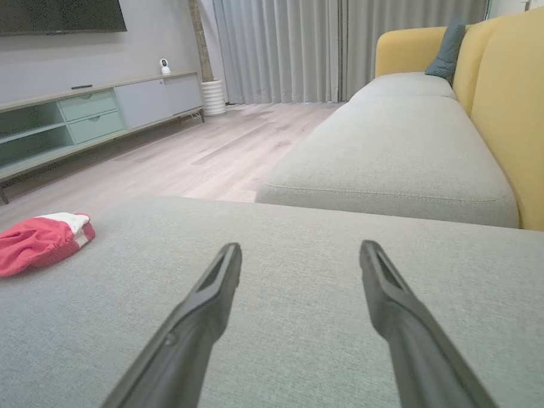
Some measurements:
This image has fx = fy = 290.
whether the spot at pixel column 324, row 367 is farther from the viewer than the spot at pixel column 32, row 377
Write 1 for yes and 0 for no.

0

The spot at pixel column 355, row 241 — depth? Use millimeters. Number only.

365

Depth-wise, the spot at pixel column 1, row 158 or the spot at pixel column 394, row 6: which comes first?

spot at pixel column 1, row 158

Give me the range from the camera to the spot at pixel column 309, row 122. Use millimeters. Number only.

2763

